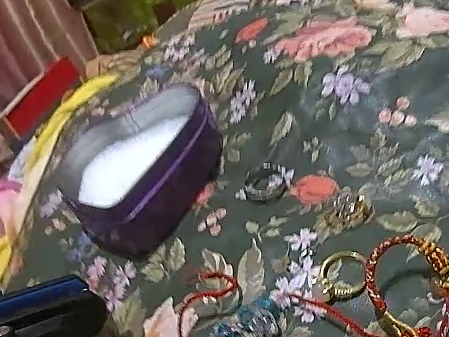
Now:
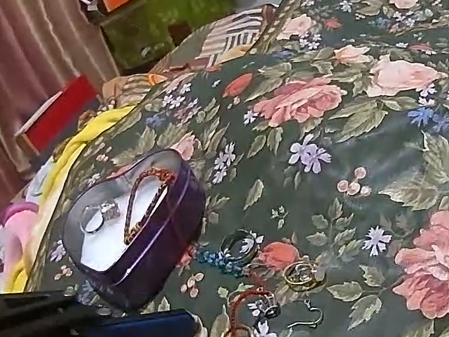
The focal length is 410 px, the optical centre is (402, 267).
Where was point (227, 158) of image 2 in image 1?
[246, 98]
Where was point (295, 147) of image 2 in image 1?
[328, 78]
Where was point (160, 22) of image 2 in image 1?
[144, 3]
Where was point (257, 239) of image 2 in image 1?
[286, 174]
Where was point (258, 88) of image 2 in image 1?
[276, 31]
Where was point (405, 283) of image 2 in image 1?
out of view
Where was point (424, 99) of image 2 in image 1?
out of view
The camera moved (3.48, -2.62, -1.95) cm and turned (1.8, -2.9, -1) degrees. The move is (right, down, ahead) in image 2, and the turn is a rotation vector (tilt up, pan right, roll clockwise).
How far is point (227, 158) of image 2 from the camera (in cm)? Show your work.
Same point in image 1: (246, 98)
Lens distortion: too large to triangulate
Estimated depth ≈ 25.3 cm
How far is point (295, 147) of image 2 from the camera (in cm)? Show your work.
Same point in image 1: (328, 78)
Lens distortion: too large to triangulate
Estimated depth ≈ 23.0 cm
